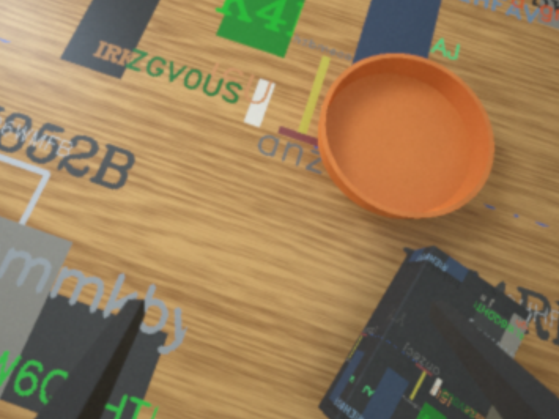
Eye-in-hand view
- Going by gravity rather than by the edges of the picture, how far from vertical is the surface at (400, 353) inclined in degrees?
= 90
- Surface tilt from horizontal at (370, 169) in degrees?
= 0
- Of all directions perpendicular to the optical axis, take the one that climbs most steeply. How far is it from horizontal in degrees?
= 15
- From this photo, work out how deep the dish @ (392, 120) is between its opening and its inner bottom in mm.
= 14
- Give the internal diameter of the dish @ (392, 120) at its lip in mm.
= 95
